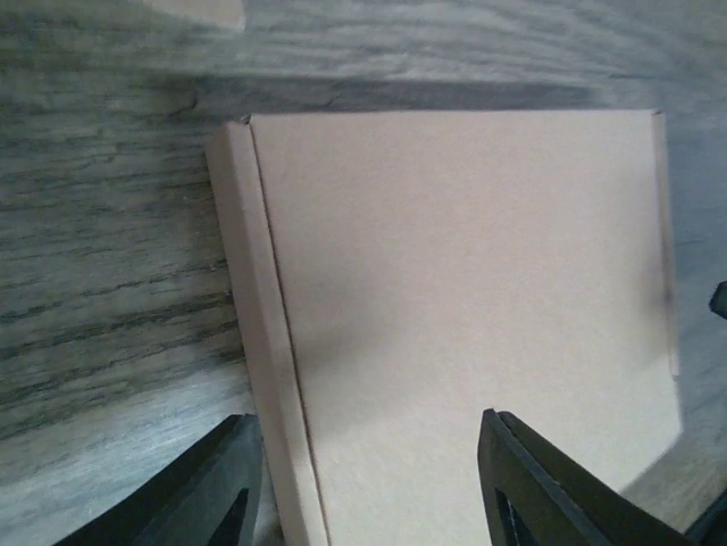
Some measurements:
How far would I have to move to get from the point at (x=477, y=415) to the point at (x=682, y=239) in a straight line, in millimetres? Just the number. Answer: 232
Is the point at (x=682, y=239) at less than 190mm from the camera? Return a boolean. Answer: False
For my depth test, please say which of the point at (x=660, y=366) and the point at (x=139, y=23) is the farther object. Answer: point at (x=660, y=366)
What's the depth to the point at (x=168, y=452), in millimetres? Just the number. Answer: 127
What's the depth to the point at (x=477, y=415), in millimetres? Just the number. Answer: 146
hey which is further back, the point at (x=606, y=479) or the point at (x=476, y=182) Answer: point at (x=606, y=479)
